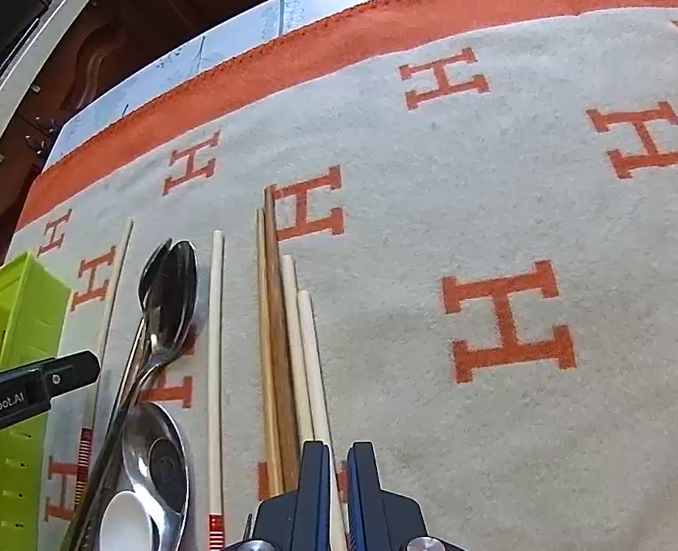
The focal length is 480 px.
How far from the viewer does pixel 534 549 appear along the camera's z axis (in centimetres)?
13.1

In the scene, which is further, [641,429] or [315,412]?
[315,412]

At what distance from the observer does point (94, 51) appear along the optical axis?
67.0cm

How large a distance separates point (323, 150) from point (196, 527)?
205mm

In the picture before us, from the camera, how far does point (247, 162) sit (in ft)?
0.94

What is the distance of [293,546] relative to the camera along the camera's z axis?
0.07m

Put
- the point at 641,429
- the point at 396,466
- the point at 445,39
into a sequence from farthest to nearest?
the point at 445,39
the point at 396,466
the point at 641,429

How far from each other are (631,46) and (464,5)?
114 mm

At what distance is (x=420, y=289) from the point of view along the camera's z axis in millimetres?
196

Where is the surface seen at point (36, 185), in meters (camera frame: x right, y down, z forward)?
(-0.347, -0.115, 0.466)

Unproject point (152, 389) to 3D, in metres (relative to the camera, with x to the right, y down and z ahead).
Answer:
(-0.101, 0.059, 0.238)

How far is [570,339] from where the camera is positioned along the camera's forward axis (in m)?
0.16

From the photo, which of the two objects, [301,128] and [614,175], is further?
[301,128]

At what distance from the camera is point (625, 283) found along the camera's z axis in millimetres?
159

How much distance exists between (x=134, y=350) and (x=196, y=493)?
3.74 inches

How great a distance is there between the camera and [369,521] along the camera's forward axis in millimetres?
80

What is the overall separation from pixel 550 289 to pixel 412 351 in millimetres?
60

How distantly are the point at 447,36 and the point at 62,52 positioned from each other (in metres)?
0.63

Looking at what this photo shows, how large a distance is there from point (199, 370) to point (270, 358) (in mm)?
46

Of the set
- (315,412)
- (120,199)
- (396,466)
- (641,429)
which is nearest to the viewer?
(641,429)

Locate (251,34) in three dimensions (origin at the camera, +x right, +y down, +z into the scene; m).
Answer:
(-0.076, -0.219, 0.386)

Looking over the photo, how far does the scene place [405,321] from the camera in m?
0.19

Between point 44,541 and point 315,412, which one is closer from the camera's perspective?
point 315,412
